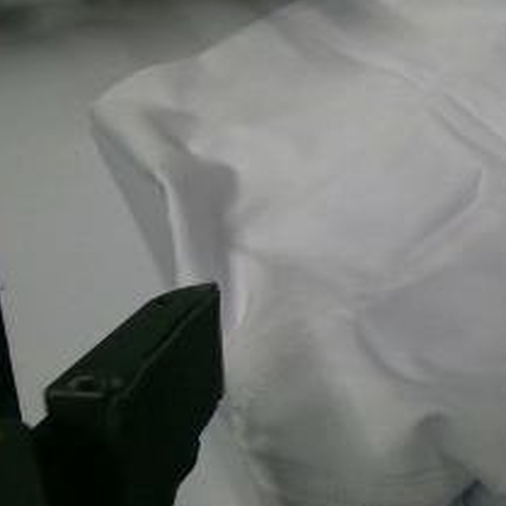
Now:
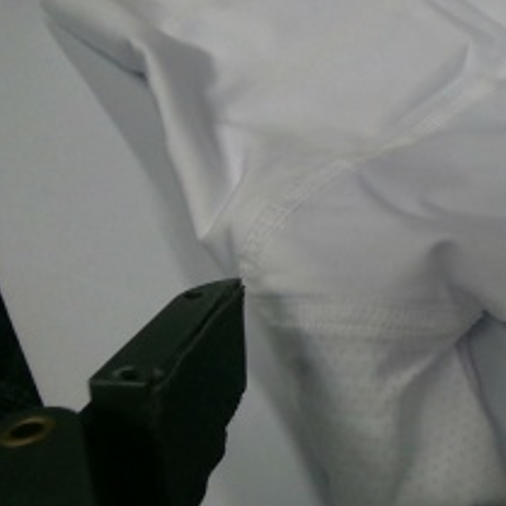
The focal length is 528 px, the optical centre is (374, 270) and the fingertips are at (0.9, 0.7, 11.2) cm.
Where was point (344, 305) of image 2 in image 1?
[327, 480]
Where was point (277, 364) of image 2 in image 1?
out of view
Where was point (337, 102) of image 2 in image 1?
[348, 230]
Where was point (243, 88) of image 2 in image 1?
[261, 209]
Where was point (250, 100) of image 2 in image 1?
[266, 224]
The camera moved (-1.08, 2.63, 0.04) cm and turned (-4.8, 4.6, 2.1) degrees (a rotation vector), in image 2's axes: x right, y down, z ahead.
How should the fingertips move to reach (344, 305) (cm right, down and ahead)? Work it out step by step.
In image 1: (327, 480)
Lens distortion: small
Without the rotation = (327, 480) rotated by (4.8, -4.6, -2.1) degrees = (293, 434)
Shift in y = 434 - 305 = 129 px
Pixels from centre = 434 - 270 = 164 px
Depth = (focal length * move down - pixels from centre * move ahead) / shift = (528 * 2.63 - 164 * 0.04) / 129 = (1388.64 - 6.56) / 129 = 1382.08 / 129 = 10.7 cm
Right of the camera = (x - centre x) * depth / focal length = (344 - 374) * 10.7 / 528 = -0.6 cm
Down from the camera = (y - centre y) * depth / focal length = (305 - 270) * 10.7 / 528 = 0.7 cm
Offset = (right, down, depth) - fingertips = (-0.6, 0.7, 10.7) - (0.9, 0.7, 11.2) = (-1.5, 0.0, -0.5) cm
If I closed now, would that point be between the fingertips? yes
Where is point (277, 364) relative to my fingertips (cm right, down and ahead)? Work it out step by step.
In image 1: out of view, so can't triangulate
Estimated depth ~ 13.0 cm
Right of the camera = (x - centre x) * depth / focal length = (277 - 374) * 13.0 / 528 = -2.4 cm
Down from the camera = (y - centre y) * depth / focal length = (364 - 270) * 13.0 / 528 = 2.3 cm
Offset = (right, down, depth) - fingertips = (-2.4, 2.3, 13.0) - (0.9, 0.7, 11.2) = (-3.3, 1.6, 1.8) cm
If I closed now, would that point be between the fingertips? no
